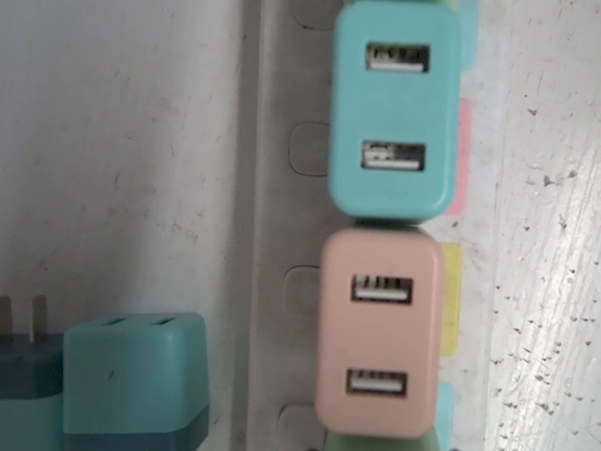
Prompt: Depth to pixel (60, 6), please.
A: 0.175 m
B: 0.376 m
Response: A

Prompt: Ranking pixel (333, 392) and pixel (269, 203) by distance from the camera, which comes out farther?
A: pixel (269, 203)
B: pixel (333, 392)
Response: A

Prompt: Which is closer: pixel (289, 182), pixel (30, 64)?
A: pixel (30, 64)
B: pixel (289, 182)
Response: B

